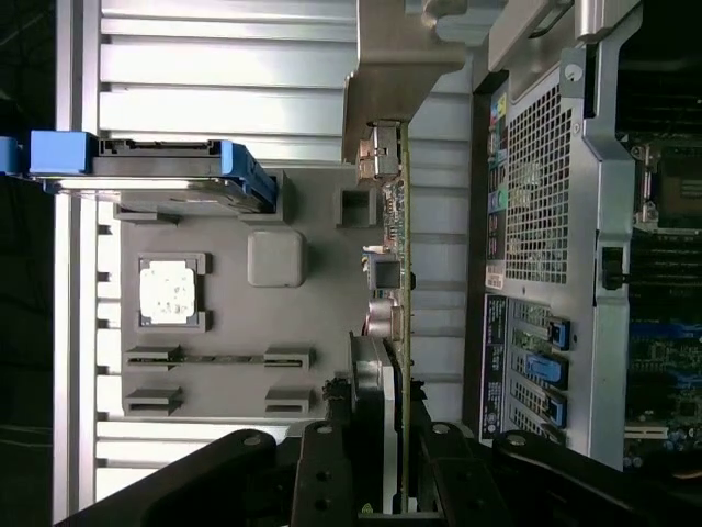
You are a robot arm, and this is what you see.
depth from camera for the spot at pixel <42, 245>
about 121.6 centimeters
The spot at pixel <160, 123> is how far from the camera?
about 36.4 centimeters
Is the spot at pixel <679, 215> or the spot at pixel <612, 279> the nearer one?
the spot at pixel <612, 279>
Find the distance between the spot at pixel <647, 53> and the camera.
about 32.7 centimeters
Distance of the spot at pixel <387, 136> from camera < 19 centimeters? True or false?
true
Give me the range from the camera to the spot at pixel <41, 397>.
about 123.3 centimeters
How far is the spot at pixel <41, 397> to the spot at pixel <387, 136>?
about 148.4 centimeters
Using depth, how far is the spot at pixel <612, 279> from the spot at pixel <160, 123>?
about 35.1 centimeters
